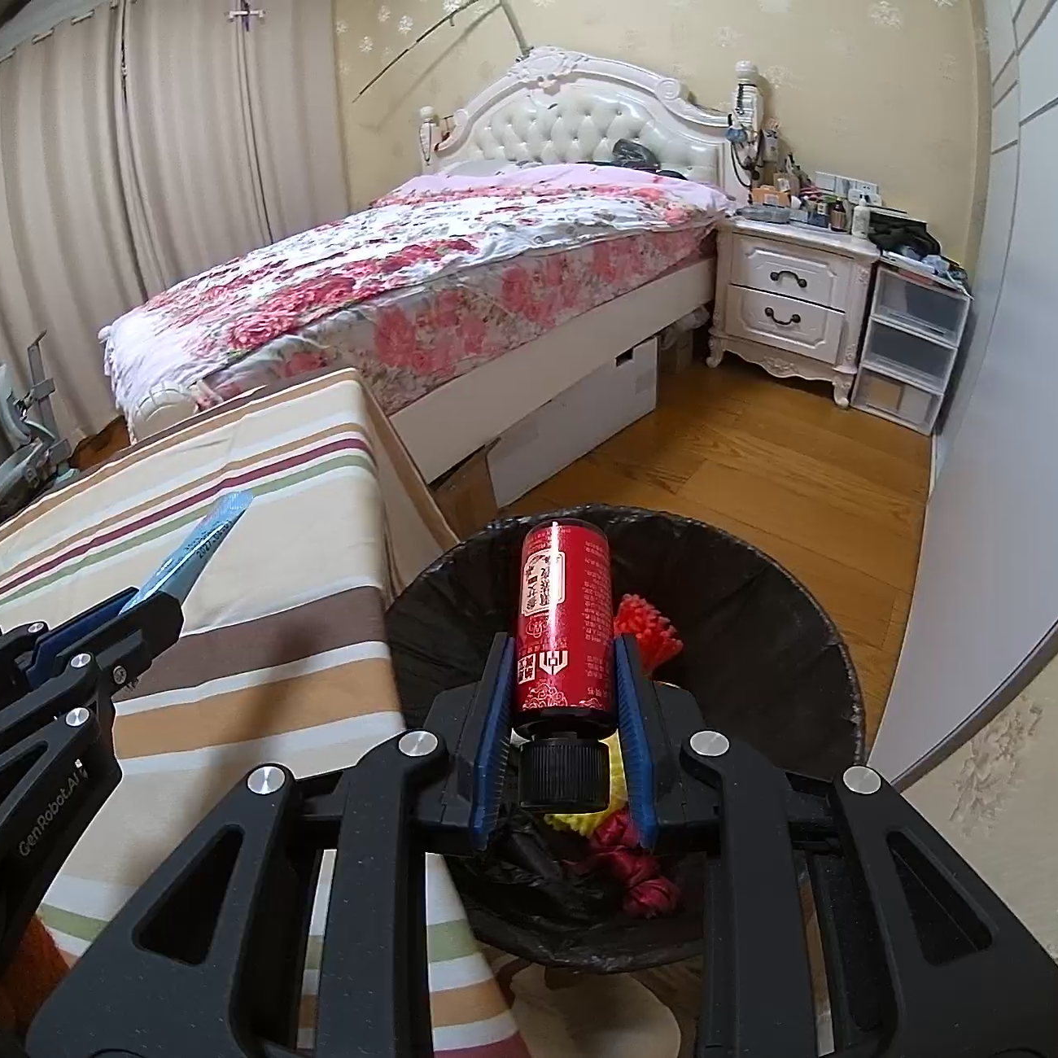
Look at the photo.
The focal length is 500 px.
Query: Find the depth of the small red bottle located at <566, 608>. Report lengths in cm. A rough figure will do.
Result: In this image, the depth of the small red bottle located at <566, 608> is roughly 11 cm.
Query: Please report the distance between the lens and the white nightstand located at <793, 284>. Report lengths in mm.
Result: The estimated depth of the white nightstand located at <793, 284> from the camera is 1343 mm.
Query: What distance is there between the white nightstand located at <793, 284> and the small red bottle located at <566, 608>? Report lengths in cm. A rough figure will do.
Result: Between the white nightstand located at <793, 284> and the small red bottle located at <566, 608>, the distance is 162 cm.
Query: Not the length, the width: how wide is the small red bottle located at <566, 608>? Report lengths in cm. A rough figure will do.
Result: Width-wise, the small red bottle located at <566, 608> comes in at 2 cm.
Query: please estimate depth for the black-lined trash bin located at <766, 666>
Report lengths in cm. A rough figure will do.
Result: Along the camera's viewing axis, the black-lined trash bin located at <766, 666> is 28 cm out.
